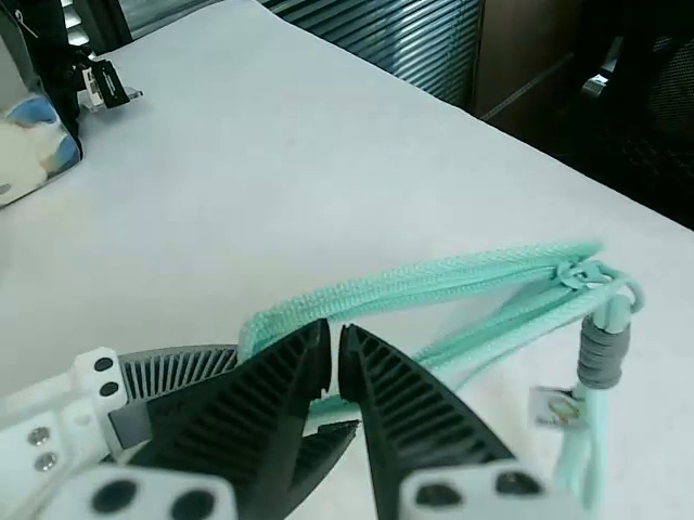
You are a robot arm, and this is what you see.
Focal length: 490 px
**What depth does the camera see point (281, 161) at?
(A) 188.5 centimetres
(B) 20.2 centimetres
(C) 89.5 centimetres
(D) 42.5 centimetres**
(D) 42.5 centimetres

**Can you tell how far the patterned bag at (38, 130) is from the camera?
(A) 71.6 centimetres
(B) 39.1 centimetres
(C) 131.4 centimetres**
(B) 39.1 centimetres

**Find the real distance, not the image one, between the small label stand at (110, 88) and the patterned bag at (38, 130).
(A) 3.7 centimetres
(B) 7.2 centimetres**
(B) 7.2 centimetres

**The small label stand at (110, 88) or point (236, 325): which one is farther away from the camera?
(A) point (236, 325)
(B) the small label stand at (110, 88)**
(B) the small label stand at (110, 88)

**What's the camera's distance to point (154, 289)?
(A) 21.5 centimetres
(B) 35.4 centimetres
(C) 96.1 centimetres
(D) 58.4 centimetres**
(B) 35.4 centimetres

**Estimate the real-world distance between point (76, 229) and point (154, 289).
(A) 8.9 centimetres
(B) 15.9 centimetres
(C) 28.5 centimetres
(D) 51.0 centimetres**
(A) 8.9 centimetres

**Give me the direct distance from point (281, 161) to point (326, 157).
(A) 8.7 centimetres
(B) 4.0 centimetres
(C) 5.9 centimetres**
(B) 4.0 centimetres

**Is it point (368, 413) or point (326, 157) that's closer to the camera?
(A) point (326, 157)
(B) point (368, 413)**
(B) point (368, 413)

